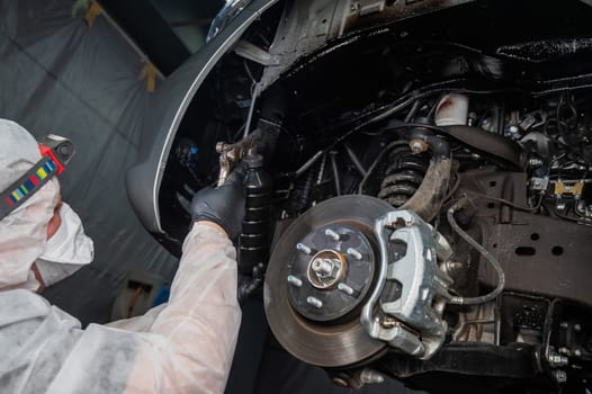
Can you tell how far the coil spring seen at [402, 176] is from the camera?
Roughly 1107 millimetres
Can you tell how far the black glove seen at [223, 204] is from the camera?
Roughly 1142 millimetres
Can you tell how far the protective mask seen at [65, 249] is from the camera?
Roughly 1035 millimetres
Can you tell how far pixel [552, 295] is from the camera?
Roughly 949 millimetres
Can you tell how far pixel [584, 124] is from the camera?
Roughly 1061 millimetres
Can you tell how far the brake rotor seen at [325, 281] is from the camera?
Roughly 969 millimetres
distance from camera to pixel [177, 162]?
Roughly 1334 millimetres
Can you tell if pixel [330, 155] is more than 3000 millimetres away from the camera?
No
